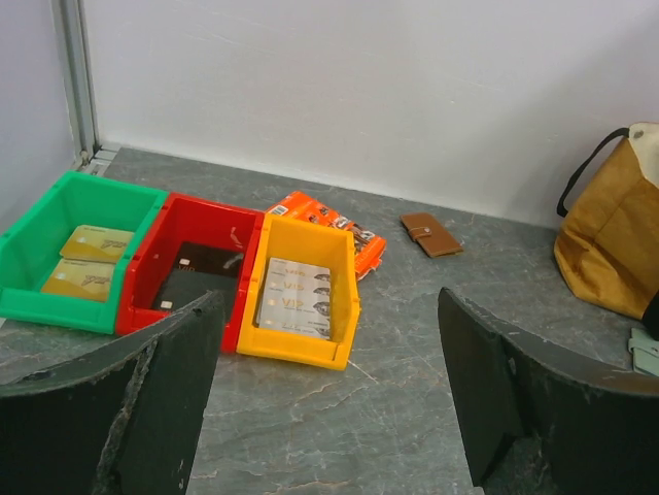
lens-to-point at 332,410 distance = 16.9 inches.
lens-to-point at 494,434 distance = 3.8 inches.
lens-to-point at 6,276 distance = 15.4 inches.
